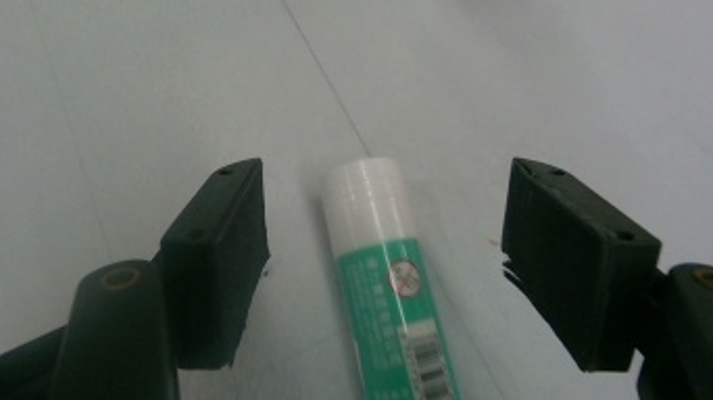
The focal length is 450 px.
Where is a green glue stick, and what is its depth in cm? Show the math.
Location: (409, 380)
Opposite edges: (347, 304), (428, 283)
Size in pixels = sqrt((428 - 347)^2 + (304 - 283)^2) = 84 px
Physical size ≈ 2.2 cm
Distance from the camera = focal length * physical size / size in pixels = 450 * 2.2 / 84 = 11.8 cm
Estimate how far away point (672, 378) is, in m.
0.06
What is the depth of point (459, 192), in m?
0.15
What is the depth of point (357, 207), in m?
0.13
